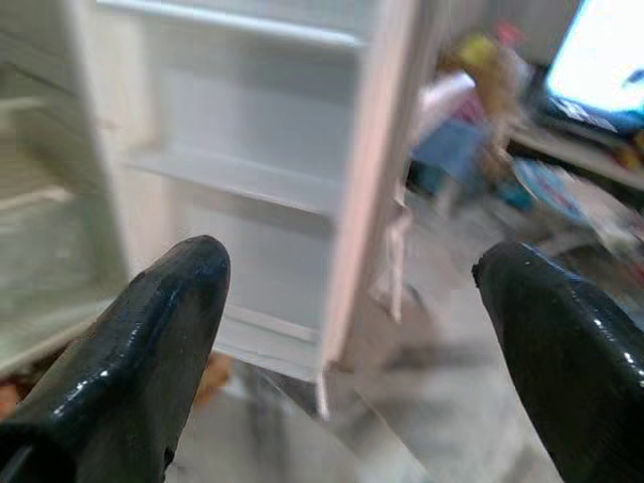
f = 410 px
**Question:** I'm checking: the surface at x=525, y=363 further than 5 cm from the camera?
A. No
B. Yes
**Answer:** B. Yes

